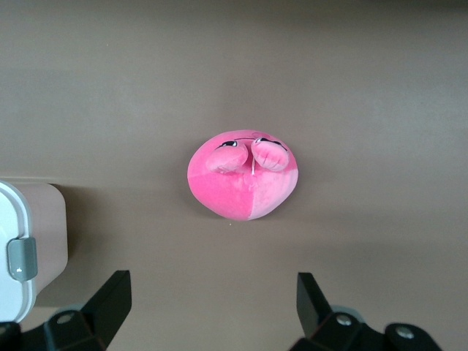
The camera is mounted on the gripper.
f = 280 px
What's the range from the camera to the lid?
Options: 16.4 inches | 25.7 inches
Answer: 16.4 inches
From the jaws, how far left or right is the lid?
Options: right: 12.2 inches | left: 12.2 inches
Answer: left: 12.2 inches
